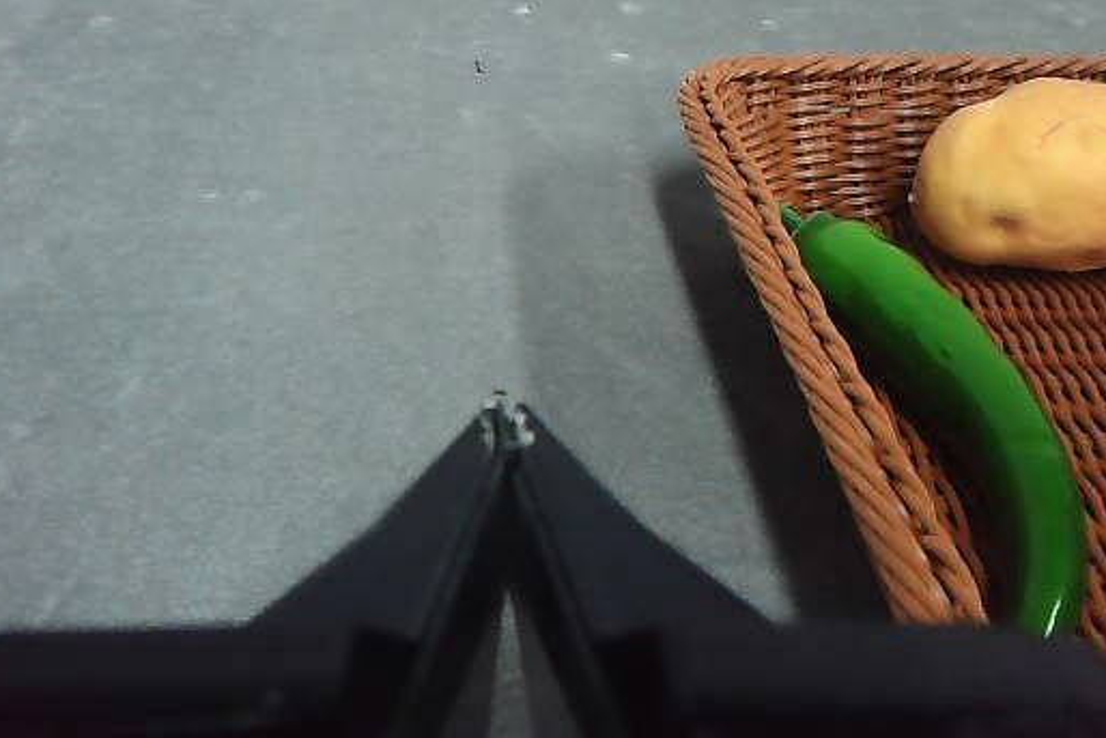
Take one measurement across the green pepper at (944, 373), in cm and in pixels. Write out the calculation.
Physical span ≈ 12.7 cm
Endpoints: (856, 220), (1079, 605)
Span in the image = √((1079 - 856)² + (605 - 220)²) = 445 px
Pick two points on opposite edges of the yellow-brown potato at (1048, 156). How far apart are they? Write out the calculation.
Physical span ≈ 6.3 cm
Endpoints: (1040, 265), (1054, 79)
Span in the image = √((1054 - 1040)² + (265 - 79)²) = 187 px
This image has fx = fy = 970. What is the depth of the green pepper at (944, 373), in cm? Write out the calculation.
Distance = focal length × physical span / span in the image = 970 × 12.7 / 445 = 27.7 cm
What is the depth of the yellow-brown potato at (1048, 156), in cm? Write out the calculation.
Distance = focal length × physical span / span in the image = 970 × 6.3 / 187 = 32.7 cm
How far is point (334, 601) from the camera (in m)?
0.082
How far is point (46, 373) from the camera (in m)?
0.307
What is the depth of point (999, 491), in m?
0.239
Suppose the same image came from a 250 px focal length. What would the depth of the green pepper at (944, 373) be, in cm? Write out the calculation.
Distance = focal length × physical span / span in the image = 250 × 12.7 / 445 = 7.1 cm
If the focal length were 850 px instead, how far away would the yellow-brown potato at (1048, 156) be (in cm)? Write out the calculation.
Distance = focal length × physical span / span in the image = 850 × 6.3 / 187 = 28.6 cm
